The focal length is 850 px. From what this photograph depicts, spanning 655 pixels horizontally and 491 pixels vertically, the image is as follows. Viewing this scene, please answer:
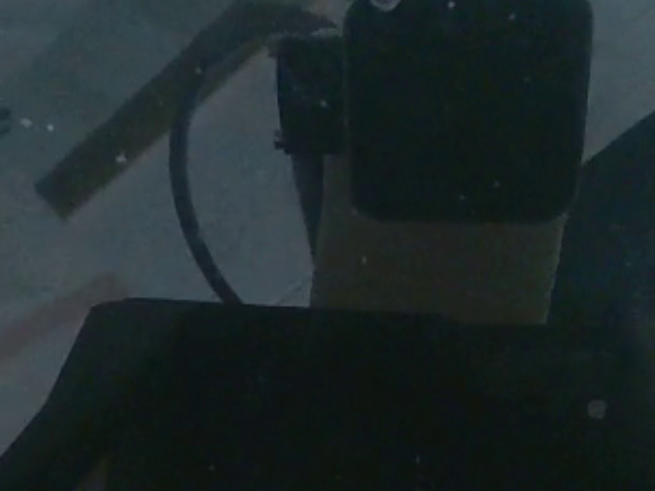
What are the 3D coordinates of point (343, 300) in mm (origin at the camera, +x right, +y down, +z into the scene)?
(1, 5, 80)

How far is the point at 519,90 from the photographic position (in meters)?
0.075

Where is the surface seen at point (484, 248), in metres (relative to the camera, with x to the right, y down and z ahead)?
(0.014, 0.000, 0.078)

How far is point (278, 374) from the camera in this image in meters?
0.081

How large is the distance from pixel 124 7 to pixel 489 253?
0.040m

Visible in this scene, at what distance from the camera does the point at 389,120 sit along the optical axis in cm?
7.7

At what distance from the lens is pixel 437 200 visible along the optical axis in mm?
77

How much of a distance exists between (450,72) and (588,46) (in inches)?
0.47

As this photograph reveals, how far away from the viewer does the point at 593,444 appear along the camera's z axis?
0.079 metres

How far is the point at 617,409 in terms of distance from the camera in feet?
0.257

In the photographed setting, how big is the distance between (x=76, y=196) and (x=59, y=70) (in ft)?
0.039

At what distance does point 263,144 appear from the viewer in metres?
0.078

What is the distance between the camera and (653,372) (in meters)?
0.078

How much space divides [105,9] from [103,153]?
0.52 inches

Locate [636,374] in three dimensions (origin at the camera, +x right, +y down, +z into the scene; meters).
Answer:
(0.028, 0.012, 0.078)

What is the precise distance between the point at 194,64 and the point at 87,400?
3.5cm

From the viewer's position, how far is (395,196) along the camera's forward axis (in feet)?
0.255
